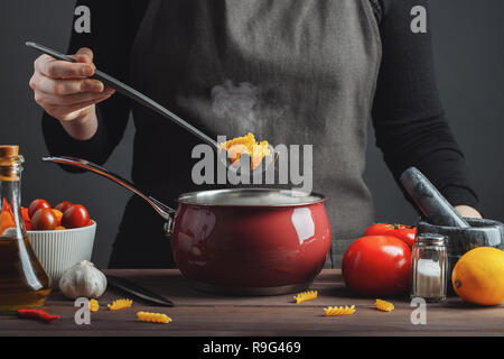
Input: Would a 30mm slot accommodate the salt shaker near column 429, row 268 widthwise?
Output: nope
Input: How big is the salt shaker near column 429, row 268 along its longest side? Measure in mm. No need to be exact.
Output: 80mm
Input: Could you tell me how long the metal ladle is in the real world? Measure in mm. No need to be exact.
Output: 337mm
Input: 200mm of clearance, enough for the large red tomato near column 378, row 266?
Output: yep
Input: how long is the thing, the red saucepan
Measure in mm. No need to be exact.
Output: 355mm
